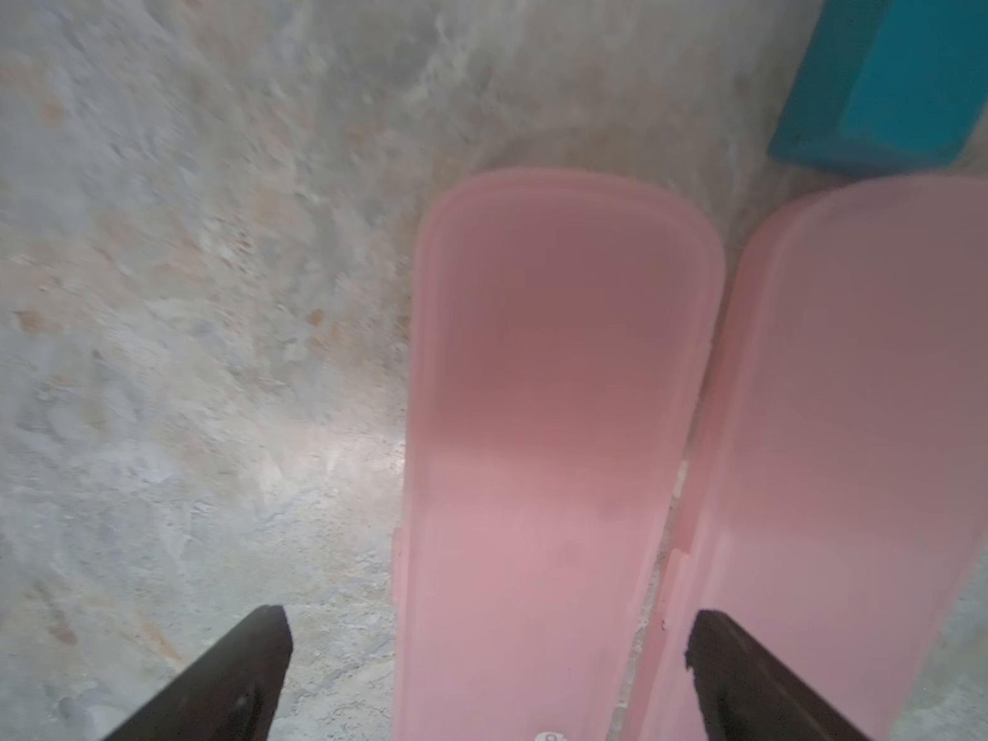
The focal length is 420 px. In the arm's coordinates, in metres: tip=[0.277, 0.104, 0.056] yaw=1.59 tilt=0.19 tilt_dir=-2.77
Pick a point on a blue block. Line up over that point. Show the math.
Blue block: at (910, 50)
Spot straight below the gripper: (501, 509)
Offset right in the picture ≈ 0.075 m
Offset up in the picture ≈ 0.109 m
Picture right, in the arm's axes = (cos(yaw), sin(yaw)) = (cos(1.59), sin(1.59)) = (-0.019, 1.000)
Picture up, in the arm's axes = (-sin(yaw), cos(yaw)) = (-1.000, -0.019)
Move = offset right × picture right + offset up × picture up = 0.075 × (-0.019, 1.000) + 0.109 × (-1.000, -0.019) = (-0.110, 0.073) m
Goal = tip + move = (0.277, 0.104) + (-0.110, 0.073) = (0.167, 0.177) m
Length of the move = √((-0.110)² + 0.073²) = 0.132 m
Lined up before moving (within 0.02 m)? 0.132 ≥ 0.02, so no
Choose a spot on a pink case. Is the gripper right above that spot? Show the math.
Pink case: at (570, 272)
Spot straight below the gripper: (501, 509)
Offset right in the picture ≈ 0.018 m
Offset up in the picture ≈ 0.070 m
Picture right, in the arm's axes = (cos(yaw), sin(yaw)) = (cos(1.59), sin(1.59)) = (-0.019, 1.000)
Picture up, in the arm's axes = (-sin(yaw), cos(yaw)) = (-1.000, -0.019)
Move = offset right × picture right + offset up × picture up = 0.018 × (-0.019, 1.000) + 0.070 × (-1.000, -0.019) = (-0.070, 0.017) m
Goal = tip + move = (0.277, 0.104) + (-0.070, 0.017) = (0.207, 0.121) m
Length of the move = √((-0.070)² + 0.017²) = 0.072 m
Lined up (within 0.02 m)? 0.072 ≥ 0.02, so no
